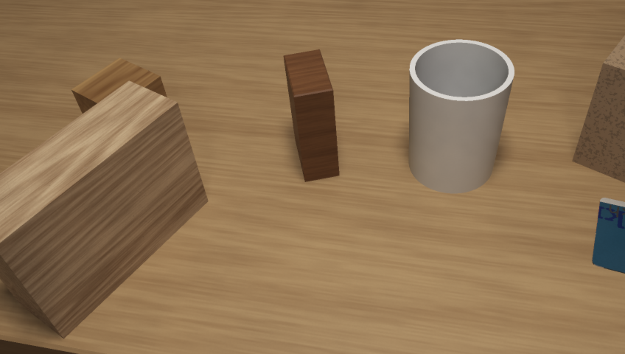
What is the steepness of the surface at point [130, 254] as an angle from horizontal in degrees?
90
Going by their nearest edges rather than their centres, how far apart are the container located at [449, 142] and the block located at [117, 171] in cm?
13.4
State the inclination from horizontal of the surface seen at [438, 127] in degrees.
89
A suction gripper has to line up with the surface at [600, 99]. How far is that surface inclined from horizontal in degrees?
90
